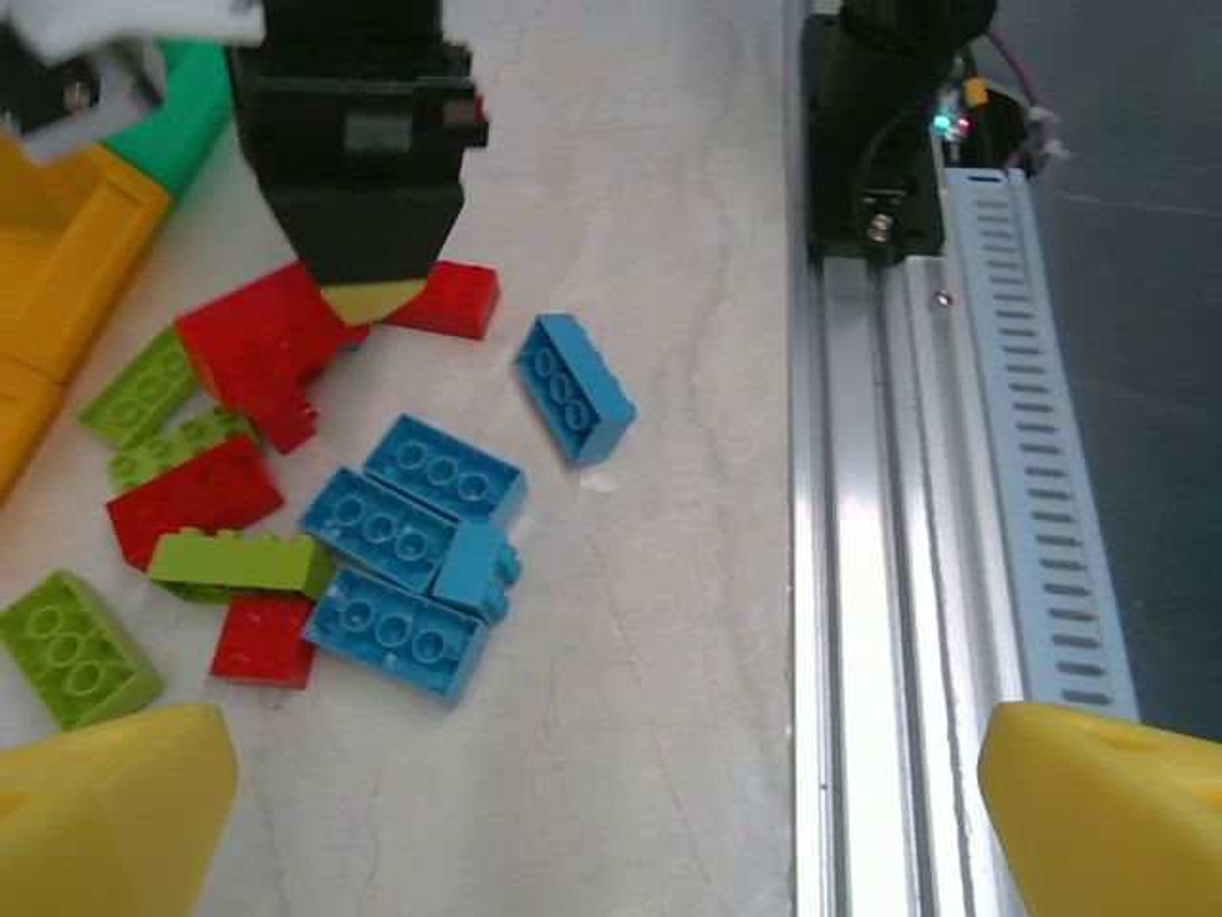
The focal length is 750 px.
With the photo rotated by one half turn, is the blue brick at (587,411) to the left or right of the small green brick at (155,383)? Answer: Left.
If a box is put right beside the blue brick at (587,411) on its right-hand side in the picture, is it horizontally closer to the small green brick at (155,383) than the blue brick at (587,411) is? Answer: No.
